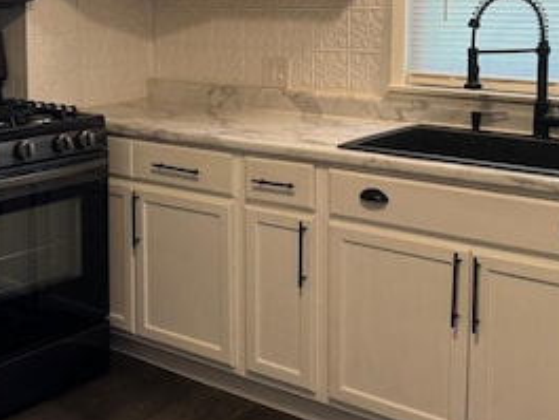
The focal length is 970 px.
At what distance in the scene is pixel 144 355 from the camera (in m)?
3.57

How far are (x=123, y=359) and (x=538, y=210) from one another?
170 centimetres

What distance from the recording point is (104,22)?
376 centimetres

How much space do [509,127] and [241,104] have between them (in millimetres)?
1074

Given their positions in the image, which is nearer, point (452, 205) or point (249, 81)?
point (452, 205)

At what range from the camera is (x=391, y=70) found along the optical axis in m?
3.44

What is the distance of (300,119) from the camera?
350 centimetres

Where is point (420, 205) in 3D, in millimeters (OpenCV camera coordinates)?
(385, -16, 2744)

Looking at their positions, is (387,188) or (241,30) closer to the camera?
(387,188)

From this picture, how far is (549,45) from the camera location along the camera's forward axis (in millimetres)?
3066

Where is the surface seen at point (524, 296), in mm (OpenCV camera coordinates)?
(623, 215, 2619)

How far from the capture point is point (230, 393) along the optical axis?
3352 millimetres

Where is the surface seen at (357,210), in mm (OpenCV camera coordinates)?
(223, -4, 2869)

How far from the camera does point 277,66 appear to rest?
3696 mm

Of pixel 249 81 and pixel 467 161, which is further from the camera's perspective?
pixel 249 81

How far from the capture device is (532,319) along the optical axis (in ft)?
8.60

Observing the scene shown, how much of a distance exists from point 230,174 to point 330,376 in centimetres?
69

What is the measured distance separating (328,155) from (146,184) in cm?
75

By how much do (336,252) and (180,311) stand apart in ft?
2.23

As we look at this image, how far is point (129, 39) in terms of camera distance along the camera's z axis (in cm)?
390

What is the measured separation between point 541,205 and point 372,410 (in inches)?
32.7
